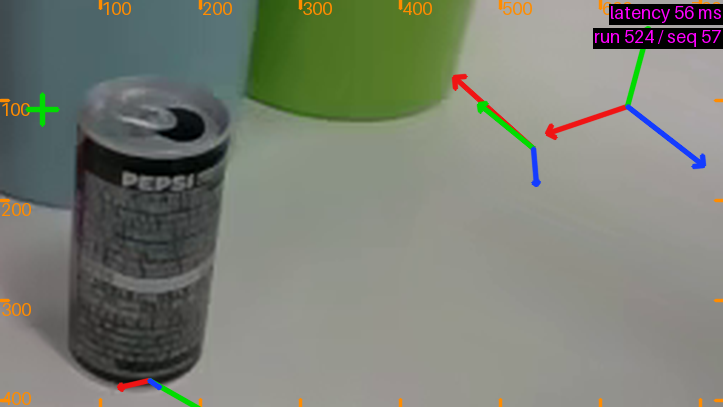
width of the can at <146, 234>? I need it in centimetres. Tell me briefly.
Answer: Roughly 5.2 cm.
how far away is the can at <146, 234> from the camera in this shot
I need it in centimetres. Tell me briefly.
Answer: I'd say 37.5 cm.
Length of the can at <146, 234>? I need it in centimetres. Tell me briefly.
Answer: Looks like 11.2 cm.
